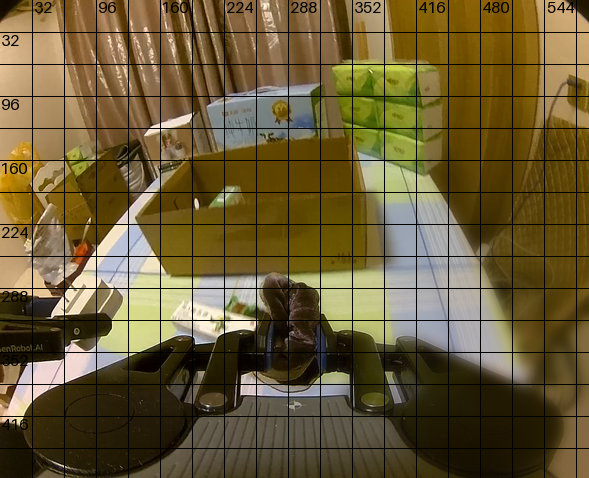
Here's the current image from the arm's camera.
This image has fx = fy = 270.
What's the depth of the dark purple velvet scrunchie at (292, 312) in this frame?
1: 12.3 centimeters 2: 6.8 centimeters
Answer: 1: 12.3 centimeters
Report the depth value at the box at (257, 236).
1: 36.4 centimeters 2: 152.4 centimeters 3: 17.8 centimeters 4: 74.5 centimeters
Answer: 1: 36.4 centimeters
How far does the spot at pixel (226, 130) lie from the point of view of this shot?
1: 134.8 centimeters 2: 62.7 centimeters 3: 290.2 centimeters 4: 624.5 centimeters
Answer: 2: 62.7 centimeters
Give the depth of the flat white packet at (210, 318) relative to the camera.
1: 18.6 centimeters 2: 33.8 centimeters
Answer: 2: 33.8 centimeters
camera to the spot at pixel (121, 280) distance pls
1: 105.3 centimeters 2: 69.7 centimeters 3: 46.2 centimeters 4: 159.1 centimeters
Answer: 3: 46.2 centimeters
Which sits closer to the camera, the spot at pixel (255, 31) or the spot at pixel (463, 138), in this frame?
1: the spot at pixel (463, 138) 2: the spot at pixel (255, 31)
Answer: 1: the spot at pixel (463, 138)
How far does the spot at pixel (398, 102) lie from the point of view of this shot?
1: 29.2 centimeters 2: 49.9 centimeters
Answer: 2: 49.9 centimeters
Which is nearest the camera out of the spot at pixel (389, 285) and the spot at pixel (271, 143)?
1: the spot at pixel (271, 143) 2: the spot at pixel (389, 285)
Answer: 2: the spot at pixel (389, 285)
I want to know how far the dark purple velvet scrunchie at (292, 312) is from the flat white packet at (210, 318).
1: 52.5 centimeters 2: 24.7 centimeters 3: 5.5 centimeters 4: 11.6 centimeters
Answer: 2: 24.7 centimeters
